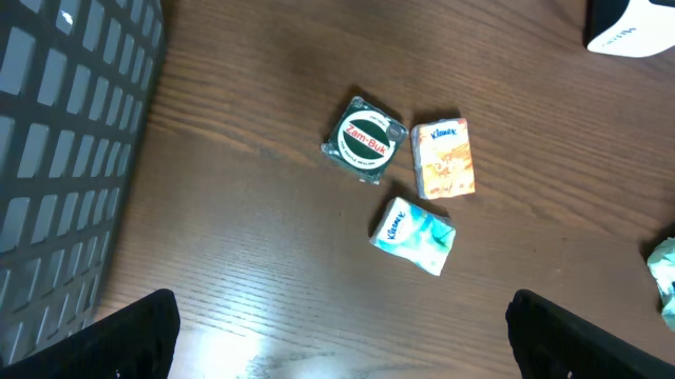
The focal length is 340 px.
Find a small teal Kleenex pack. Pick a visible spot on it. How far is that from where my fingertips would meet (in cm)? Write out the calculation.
Where the fingertips would meet: at (336, 311), depth ~ 9.5 cm
Small teal Kleenex pack: at (413, 235), depth ~ 32.2 cm
Forward = object depth - fingertip depth = 32.2 - 9.5 = 22.7 cm
Right of the fingertips ~ 7.0 cm
Down from the fingertips ~ 0.9 cm
Distance = sqrt(forward**2 + right**2 + down**2) = sqrt(22.7**2 + 7.0**2 + 0.9**2) = 23.8 cm
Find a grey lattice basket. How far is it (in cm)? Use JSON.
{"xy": [82, 45], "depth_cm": 17.8}
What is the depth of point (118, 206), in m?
0.291
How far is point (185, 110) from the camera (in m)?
0.324
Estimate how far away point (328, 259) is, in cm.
34.5
